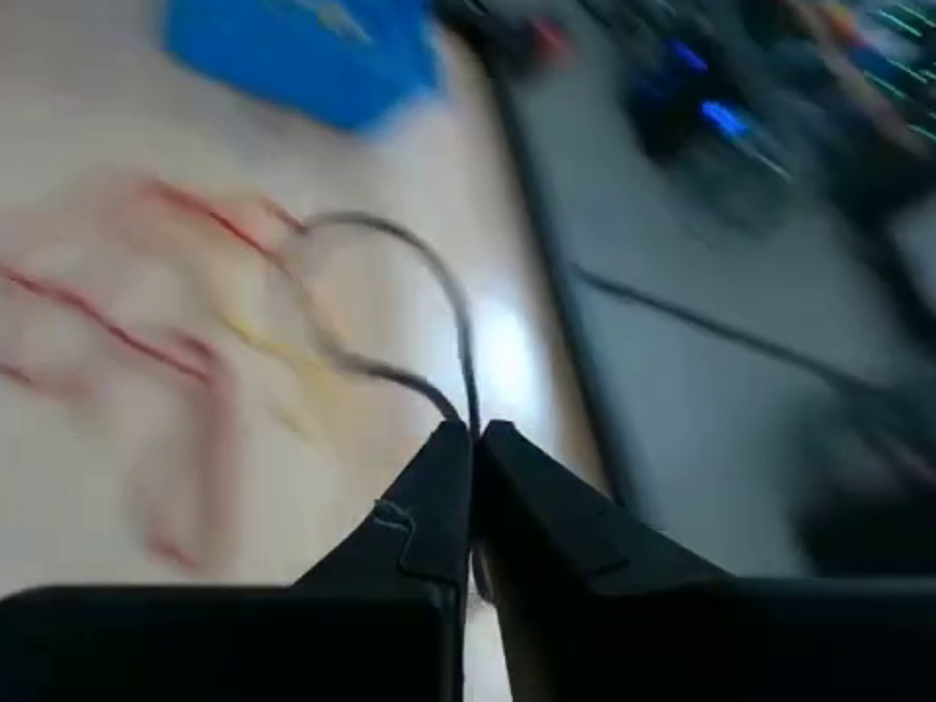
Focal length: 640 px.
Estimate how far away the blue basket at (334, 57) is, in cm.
35.5
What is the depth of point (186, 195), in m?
0.293
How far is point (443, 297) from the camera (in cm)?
37.1
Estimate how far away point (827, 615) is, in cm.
3.4
